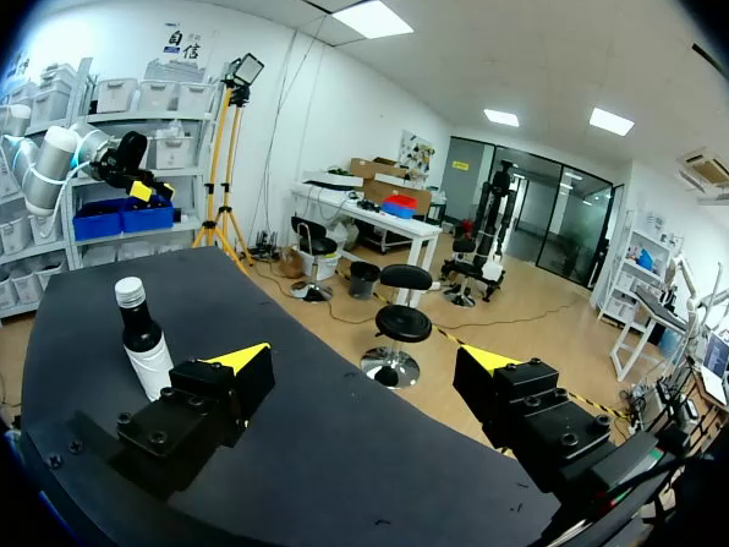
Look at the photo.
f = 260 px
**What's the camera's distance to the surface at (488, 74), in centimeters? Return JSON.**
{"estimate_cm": 207.6}

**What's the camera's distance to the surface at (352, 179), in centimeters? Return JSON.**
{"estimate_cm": 235.3}

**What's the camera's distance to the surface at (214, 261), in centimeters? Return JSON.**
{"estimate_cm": 72.1}

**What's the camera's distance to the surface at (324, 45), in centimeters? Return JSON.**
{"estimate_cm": 207.6}

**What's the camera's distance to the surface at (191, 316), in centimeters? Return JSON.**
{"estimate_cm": 47.1}

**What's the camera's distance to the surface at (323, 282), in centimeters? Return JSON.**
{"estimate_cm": 247.1}

